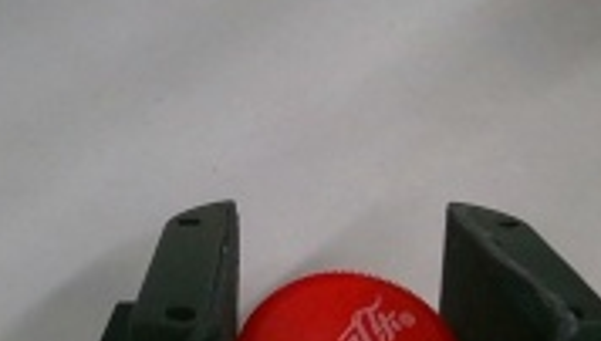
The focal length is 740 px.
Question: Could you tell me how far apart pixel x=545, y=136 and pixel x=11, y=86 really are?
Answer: 4.0 inches

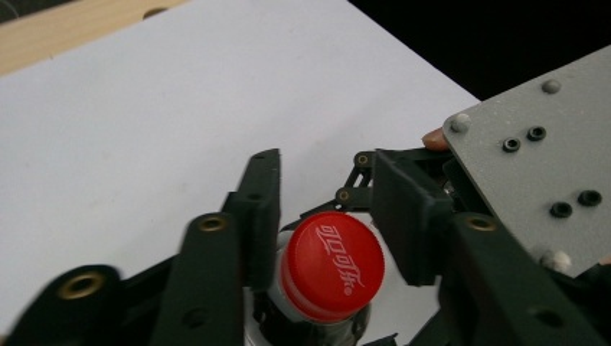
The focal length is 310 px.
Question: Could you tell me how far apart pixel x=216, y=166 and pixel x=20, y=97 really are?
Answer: 8.0 inches

